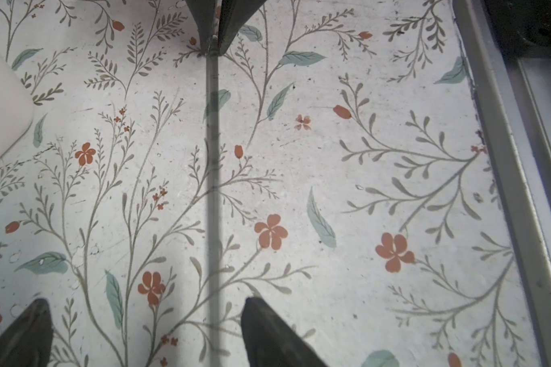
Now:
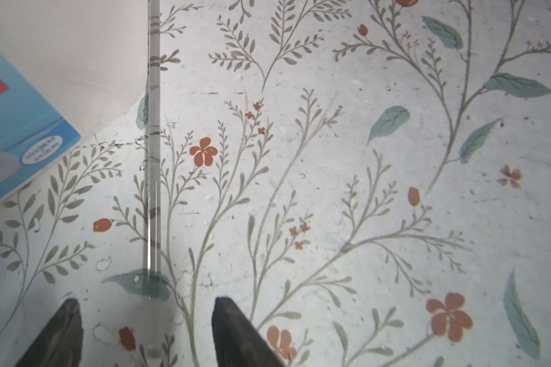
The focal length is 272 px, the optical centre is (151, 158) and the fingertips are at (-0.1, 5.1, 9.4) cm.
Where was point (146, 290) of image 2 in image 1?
[49, 269]
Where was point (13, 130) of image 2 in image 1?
out of view
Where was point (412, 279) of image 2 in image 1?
[243, 211]
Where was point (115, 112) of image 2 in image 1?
[12, 139]
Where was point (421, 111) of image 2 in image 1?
[238, 89]
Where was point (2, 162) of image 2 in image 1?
out of view
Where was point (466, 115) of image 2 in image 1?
[269, 86]
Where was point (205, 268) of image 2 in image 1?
[93, 241]
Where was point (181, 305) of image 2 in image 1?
[77, 273]
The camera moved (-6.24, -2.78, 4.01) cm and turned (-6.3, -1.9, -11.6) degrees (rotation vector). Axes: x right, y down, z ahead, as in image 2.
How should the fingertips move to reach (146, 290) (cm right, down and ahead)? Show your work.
Same point in image 1: (49, 269)
Lens distortion: small
Without the rotation = (49, 269) rotated by (6.3, 1.9, 11.6) degrees = (46, 214)
Disparity in x = 46 - 146 = -100 px
Pixels from centre = 46 - 151 = -105 px
Depth = (focal length * move right - pixels from centre * move ahead) / disparity = (272 * (-6.24) - (-105) * 4.01) / (-100) = (-1697.28 - (-421.05)) / (-100) = -1276.23 / (-100) = 12.8 cm
Right of the camera: about -0.2 cm
Down from the camera: about 5.8 cm
Offset = (right, down, depth) - fingertips = (-0.2, 5.8, 12.8) - (-0.1, 5.1, 9.4) = (-0.1, 0.7, 3.4) cm
Is that point where the fingertips would close? no
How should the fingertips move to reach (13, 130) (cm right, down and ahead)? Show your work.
Same point in image 1: out of view, so can't triangulate
Depth by eye: about 9.2 cm
Right of the camera = (x - centre x) * depth / focal length = (13 - 151) * 9.2 / 272 = -4.7 cm
Down from the camera = (y - centre y) * depth / focal length = (130 - 158) * 9.2 / 272 = -0.9 cm
Offset = (right, down, depth) - fingertips = (-4.7, -0.9, 9.2) - (-0.1, 5.1, 9.4) = (-4.6, -6.0, -0.2) cm
Is that point where the fingertips would close? no
